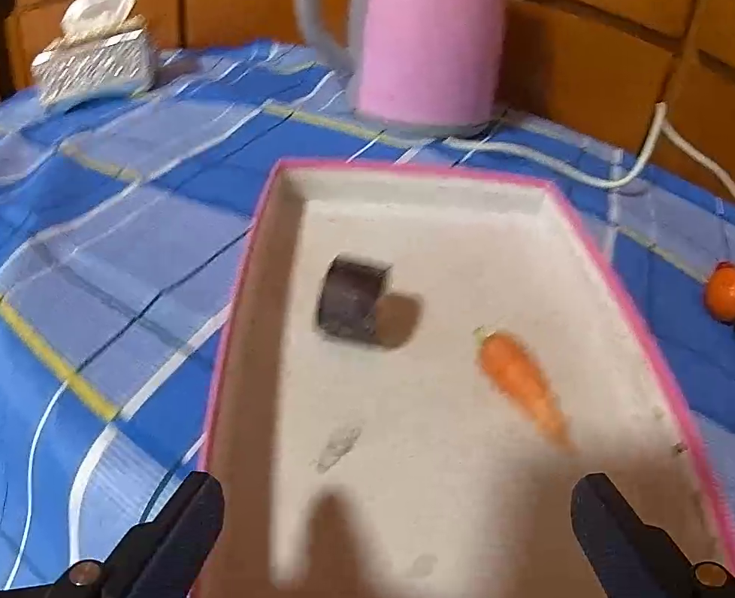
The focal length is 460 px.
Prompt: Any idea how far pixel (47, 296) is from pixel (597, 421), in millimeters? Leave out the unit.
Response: 299

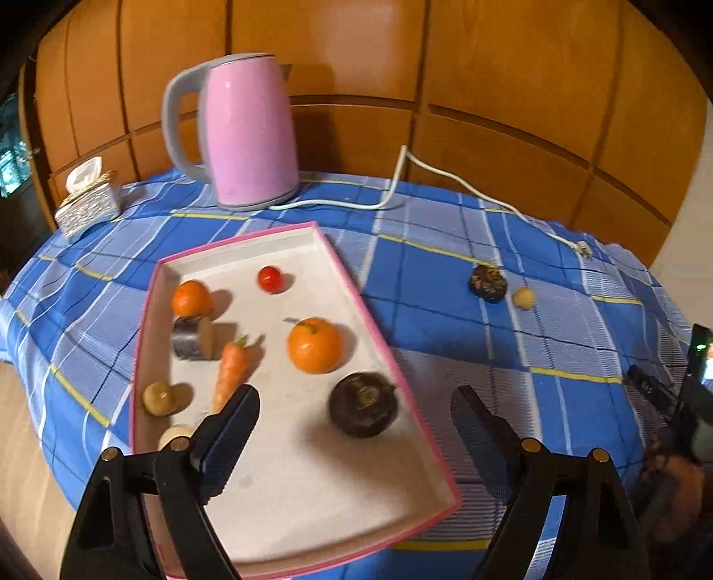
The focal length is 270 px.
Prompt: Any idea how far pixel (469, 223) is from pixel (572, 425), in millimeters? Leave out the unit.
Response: 326

